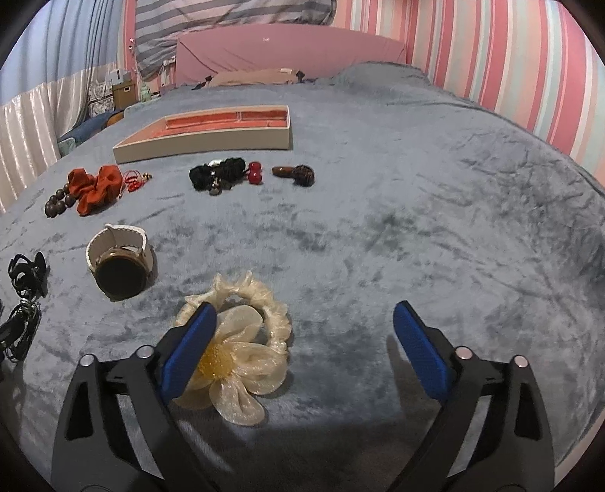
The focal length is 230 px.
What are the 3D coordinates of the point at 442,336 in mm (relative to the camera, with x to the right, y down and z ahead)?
(57, 39, 77)

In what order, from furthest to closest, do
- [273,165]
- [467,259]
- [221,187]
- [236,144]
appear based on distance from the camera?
1. [236,144]
2. [273,165]
3. [221,187]
4. [467,259]

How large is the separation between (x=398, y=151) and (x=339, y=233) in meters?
0.27

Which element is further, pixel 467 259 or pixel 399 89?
pixel 399 89

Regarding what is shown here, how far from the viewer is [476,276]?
0.571ft

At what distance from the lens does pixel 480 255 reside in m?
0.20

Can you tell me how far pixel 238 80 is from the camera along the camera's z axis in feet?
4.47

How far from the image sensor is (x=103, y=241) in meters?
0.16

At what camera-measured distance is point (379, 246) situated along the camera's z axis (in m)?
0.20

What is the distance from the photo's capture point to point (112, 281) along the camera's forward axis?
0.421 feet

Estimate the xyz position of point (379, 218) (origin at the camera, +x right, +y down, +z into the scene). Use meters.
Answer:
(0.077, -0.022, 0.226)

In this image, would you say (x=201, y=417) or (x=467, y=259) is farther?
(x=467, y=259)

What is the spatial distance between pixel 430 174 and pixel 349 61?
1807 millimetres

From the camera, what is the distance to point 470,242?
21.0 cm

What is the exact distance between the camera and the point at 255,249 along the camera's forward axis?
18.5 cm

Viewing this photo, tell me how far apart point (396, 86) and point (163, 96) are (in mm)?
1389

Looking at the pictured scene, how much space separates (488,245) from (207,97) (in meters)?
1.13

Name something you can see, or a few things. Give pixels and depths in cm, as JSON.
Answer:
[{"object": "brown clip", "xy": [299, 174], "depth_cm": 26.3}, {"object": "black scrunchie", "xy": [217, 172], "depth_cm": 23.4}, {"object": "blanket", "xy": [435, 227], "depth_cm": 22.3}, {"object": "white-strap watch", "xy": [118, 264], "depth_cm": 12.8}, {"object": "cream flower scrunchie", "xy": [235, 340], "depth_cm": 10.3}, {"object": "long beige jewelry tray", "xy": [204, 146], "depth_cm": 32.9}]
